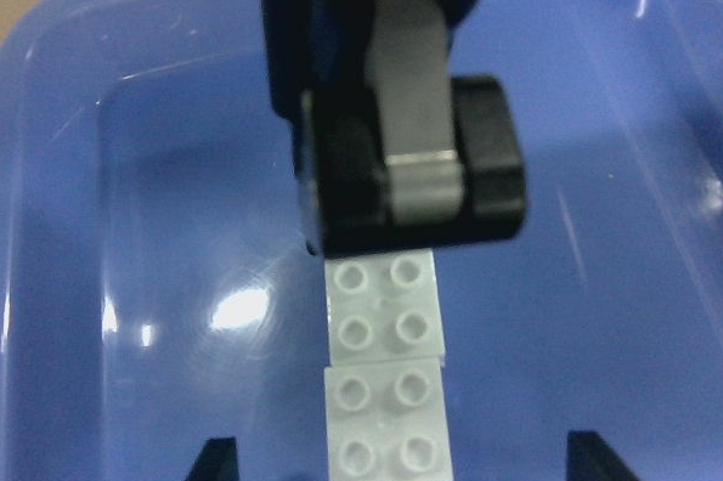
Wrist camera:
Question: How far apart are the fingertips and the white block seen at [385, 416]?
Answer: Around 2.1 cm, I'd say.

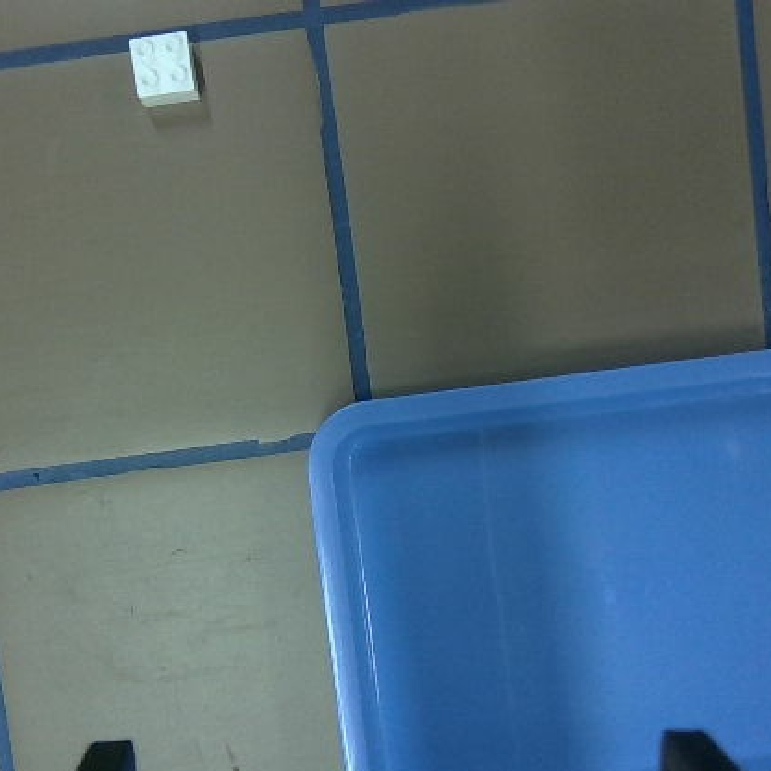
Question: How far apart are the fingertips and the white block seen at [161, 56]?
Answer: Around 42.4 cm, I'd say.

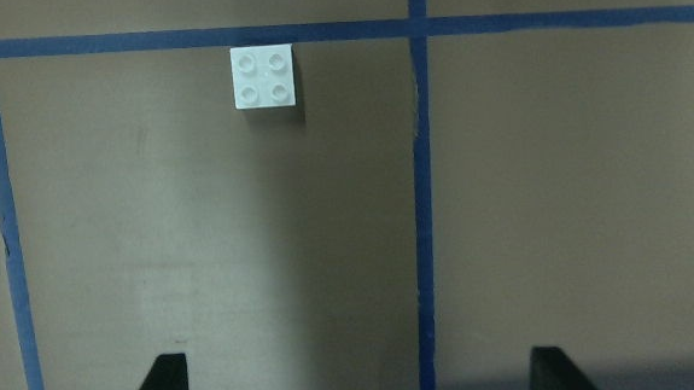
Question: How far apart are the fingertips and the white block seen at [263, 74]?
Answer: Around 17.3 cm, I'd say.

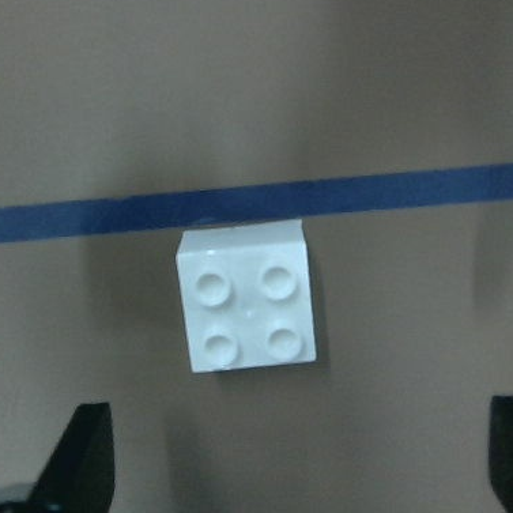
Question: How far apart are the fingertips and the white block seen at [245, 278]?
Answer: Around 3.8 cm, I'd say.

